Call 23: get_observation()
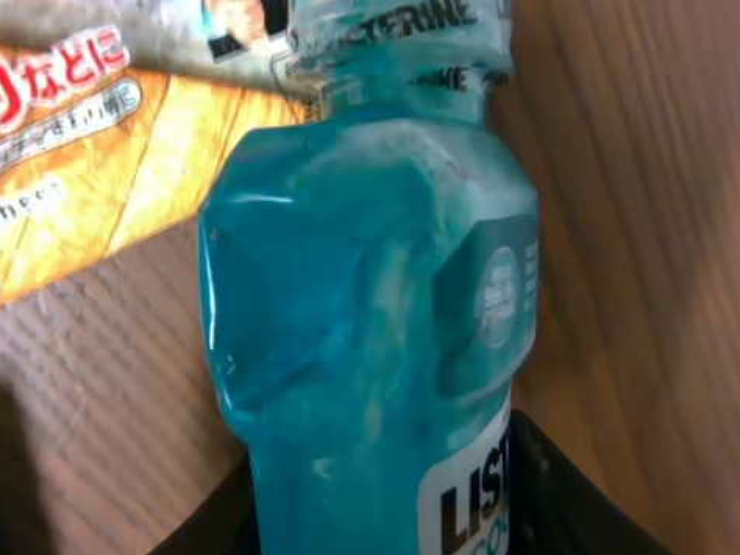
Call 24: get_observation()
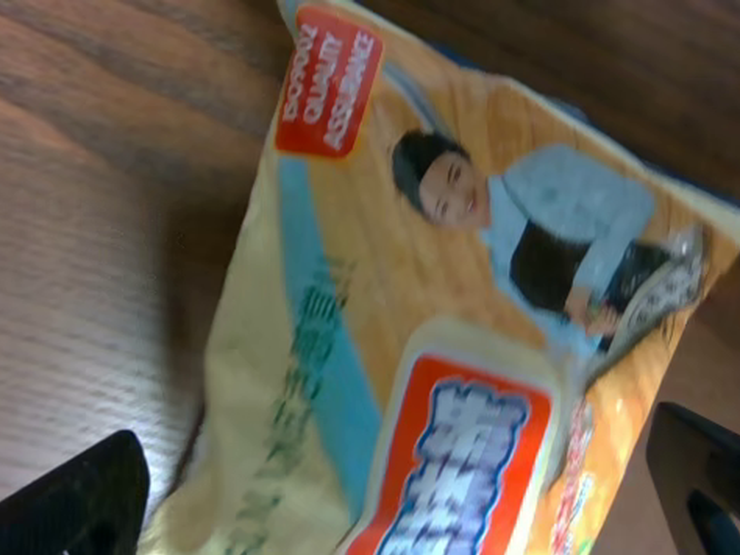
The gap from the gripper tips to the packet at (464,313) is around 0.032 meters.
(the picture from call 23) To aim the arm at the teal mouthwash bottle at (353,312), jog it 0.003 meters to the left and 0.043 meters up.
